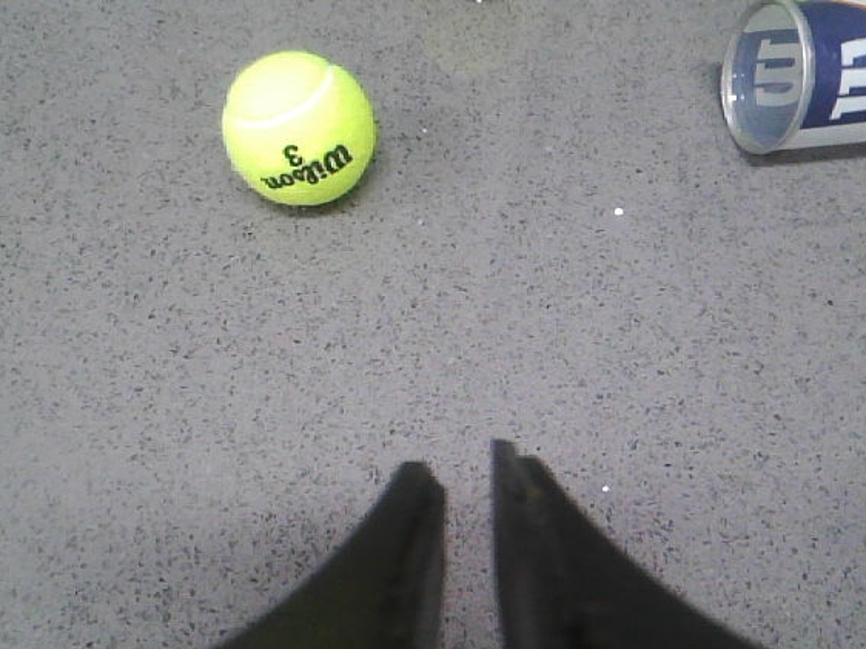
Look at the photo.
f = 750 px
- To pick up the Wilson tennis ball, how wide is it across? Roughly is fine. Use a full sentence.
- The real width of the Wilson tennis ball is roughly 7 cm.
